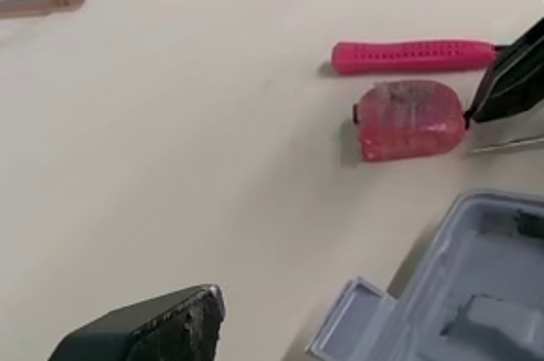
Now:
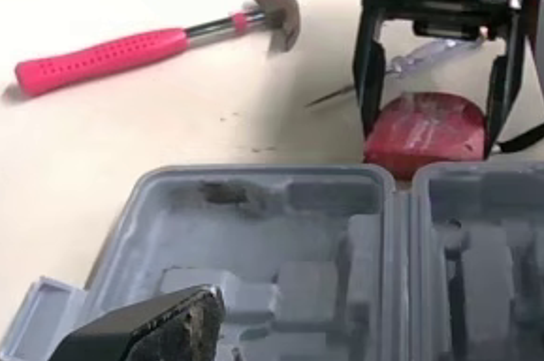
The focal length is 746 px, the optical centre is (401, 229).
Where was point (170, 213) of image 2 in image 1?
[478, 235]
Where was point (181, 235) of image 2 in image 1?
[488, 262]
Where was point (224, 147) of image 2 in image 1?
out of view
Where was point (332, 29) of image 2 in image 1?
out of view
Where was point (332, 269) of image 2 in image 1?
out of view
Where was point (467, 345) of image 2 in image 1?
out of view
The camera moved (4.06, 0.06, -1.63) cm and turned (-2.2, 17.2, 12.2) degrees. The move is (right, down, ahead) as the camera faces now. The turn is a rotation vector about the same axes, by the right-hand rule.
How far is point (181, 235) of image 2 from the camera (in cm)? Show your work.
Match in image 1: (488, 262)
Lens distortion: small
Corrected for the turn = (488, 262) rotated by (2.2, -17.2, -12.2) degrees = (266, 238)
Shift in x = 266 - 181 = 85 px
Pixels from centre = 266 - 401 = -135 px
Depth = (focal length * move right - pixels from centre * move ahead) / shift = (746 * 4.06 - (-135) * (-1.63)) / 85 = (3028.76 - 220.05) / 85 = 2808.71 / 85 = 33.0 cm
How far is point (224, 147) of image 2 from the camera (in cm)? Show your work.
Match in image 1: out of view, so can't triangulate
Estimated depth: about 38.4 cm
